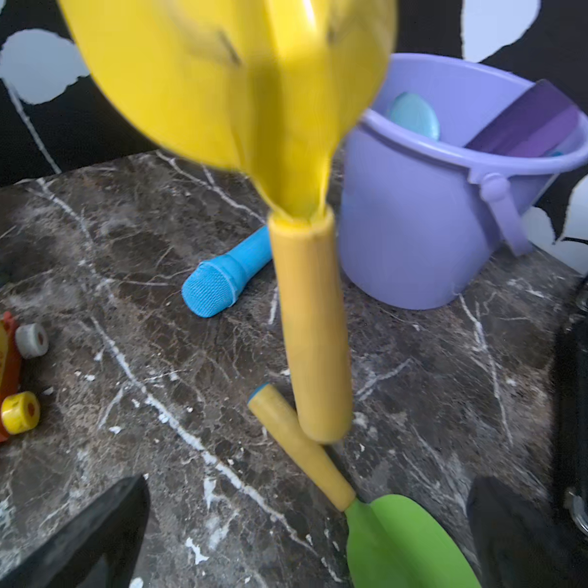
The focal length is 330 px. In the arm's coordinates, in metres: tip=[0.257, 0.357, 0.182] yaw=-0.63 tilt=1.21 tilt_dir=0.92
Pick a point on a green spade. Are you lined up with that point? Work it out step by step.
Green spade: pixel (398, 545)
Where the gripper would land, going straight down: (285, 568)
Gap right in the image ≈ 0.078 m
Gap up in the image ≈ 0.014 m
Image right, in the arm's axes = (cos(yaw), sin(yaw)) = (cos(-0.63), sin(-0.63)) = (0.808, -0.589)
Image up, in the arm's axes = (-sin(yaw), cos(yaw)) = (0.589, 0.808)
Move = gap right · image right + gap up · image up = 0.078 · (0.808, -0.589) + 0.014 · (0.589, 0.808) = (0.071, -0.035) m
New position = tip + move = (0.257, 0.357) + (0.071, -0.035) = (0.328, 0.322) m
Length of the move = √(0.071² + (-0.035)²) = 0.079 m
Lined up (within 0.02 m)? 0.079 ≥ 0.02, so no
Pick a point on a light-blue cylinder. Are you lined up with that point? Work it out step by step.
Light-blue cylinder: pixel (225, 274)
Where the gripper would land, going straight down: (285, 568)
Gap right in the image ≈ -0.070 m
Gap up in the image ≈ 0.203 m
Image right, in the arm's axes = (cos(yaw), sin(yaw)) = (cos(-0.63), sin(-0.63)) = (0.808, -0.589)
Image up, in the arm's axes = (-sin(yaw), cos(yaw)) = (0.589, 0.808)
Move = gap right · image right + gap up · image up = -0.070 · (0.808, -0.589) + 0.203 · (0.589, 0.808) = (0.063, 0.205) m
New position = tip + move = (0.257, 0.357) + (0.063, 0.205) = (0.320, 0.562) m
Length of the move = √(0.063² + 0.205²) = 0.214 m
Lined up (within 0.02 m)? 0.214 ≥ 0.02, so no
